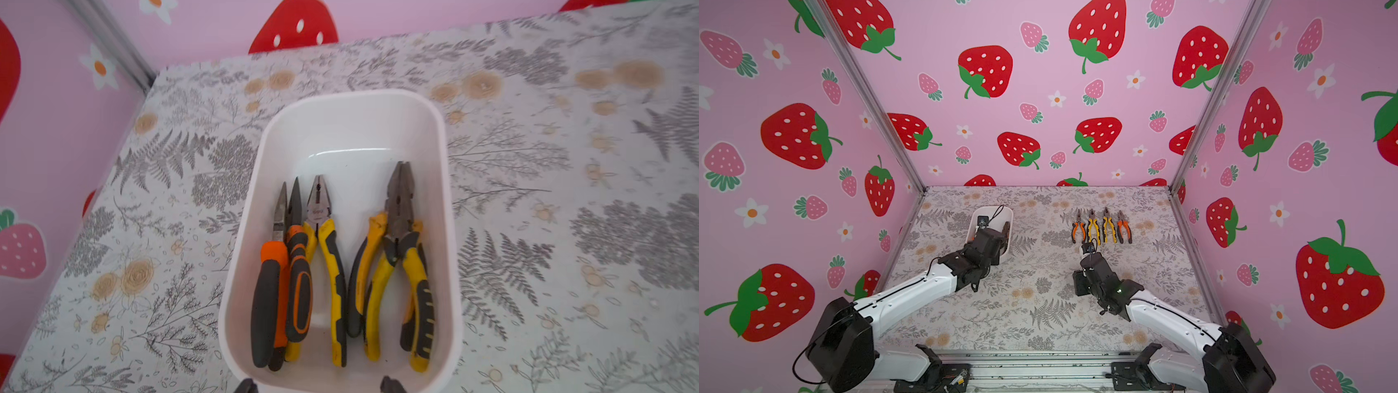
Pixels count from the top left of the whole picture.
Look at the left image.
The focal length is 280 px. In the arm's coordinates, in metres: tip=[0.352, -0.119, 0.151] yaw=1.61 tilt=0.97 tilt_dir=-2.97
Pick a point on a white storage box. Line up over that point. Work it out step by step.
White storage box: pixel (353, 121)
Going straight down, the gripper lands at: (362, 388)
Error right in the picture ~ 0.008 m, after correcting for the viewing angle (in raw pixels, the point is left of the landing spot)
Error up in the picture ~ 0.224 m
Picture right, in the arm's axes = (cos(yaw), sin(yaw)) = (cos(1.61), sin(1.61)) = (-0.039, 0.999)
Picture up, in the arm's axes = (-sin(yaw), cos(yaw)) = (-0.999, -0.039)
Move = error right * picture right + error up * picture up = 0.008 * (-0.039, 0.999) + 0.224 * (-0.999, -0.039) = (-0.224, -0.001) m
New position = tip + move = (0.352, -0.119) + (-0.224, -0.001) = (0.128, -0.120) m
Length of the move = sqrt((-0.224)**2 + (-0.001)**2) = 0.224 m
Already lined up (within 0.02 m)? 0.224 >= 0.02, so no
